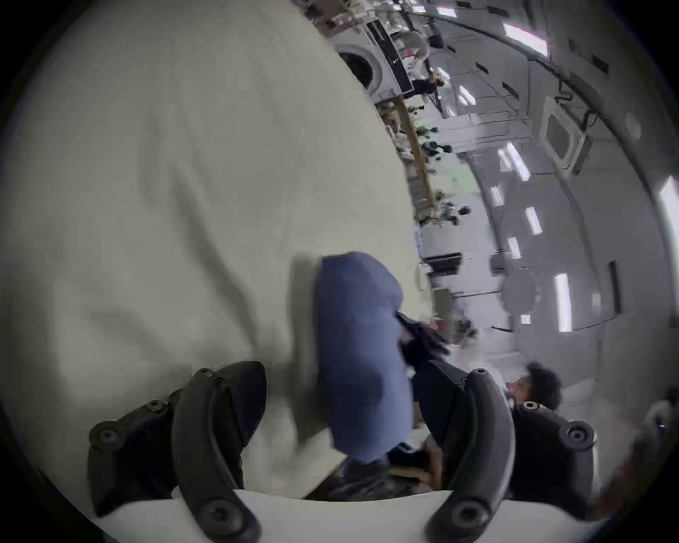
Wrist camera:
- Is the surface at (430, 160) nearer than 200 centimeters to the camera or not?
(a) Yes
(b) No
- (b) No
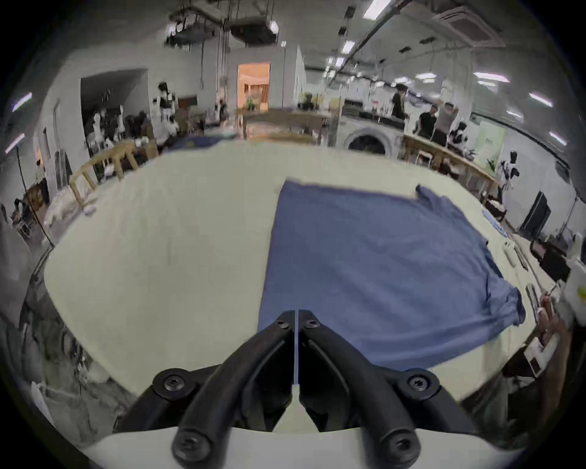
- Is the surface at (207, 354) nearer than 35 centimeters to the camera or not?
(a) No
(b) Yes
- (b) Yes
